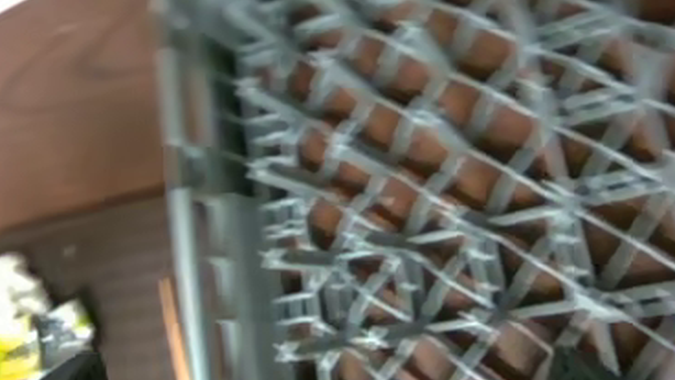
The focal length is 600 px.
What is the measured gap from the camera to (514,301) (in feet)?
1.158

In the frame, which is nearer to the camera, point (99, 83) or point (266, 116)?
point (266, 116)

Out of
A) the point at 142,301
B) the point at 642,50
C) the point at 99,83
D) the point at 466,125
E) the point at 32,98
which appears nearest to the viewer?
the point at 642,50

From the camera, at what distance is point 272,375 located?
0.390m

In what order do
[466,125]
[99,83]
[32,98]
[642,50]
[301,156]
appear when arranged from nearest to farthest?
[642,50], [466,125], [301,156], [99,83], [32,98]

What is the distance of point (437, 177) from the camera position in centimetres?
38.4

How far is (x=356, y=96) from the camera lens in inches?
16.54

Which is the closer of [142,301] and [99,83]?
[142,301]

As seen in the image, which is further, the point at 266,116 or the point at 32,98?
the point at 32,98

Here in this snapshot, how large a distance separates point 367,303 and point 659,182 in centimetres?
18.7

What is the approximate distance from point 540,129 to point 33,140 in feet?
1.533

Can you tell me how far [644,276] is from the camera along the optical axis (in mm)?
328

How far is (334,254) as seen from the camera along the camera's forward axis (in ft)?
1.325

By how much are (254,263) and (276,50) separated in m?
0.160

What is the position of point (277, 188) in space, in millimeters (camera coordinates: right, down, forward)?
(-43, -1, 433)

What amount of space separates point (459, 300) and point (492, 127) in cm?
11.1

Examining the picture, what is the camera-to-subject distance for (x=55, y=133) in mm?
559

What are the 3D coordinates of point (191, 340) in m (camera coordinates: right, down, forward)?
(-0.084, 0.086, 0.343)

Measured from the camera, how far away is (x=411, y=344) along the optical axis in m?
0.376

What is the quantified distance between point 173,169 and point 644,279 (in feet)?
0.918

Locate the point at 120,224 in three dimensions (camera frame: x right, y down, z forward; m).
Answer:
(-0.184, 0.030, 0.504)

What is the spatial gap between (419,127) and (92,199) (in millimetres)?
305

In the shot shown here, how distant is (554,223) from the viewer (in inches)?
13.72
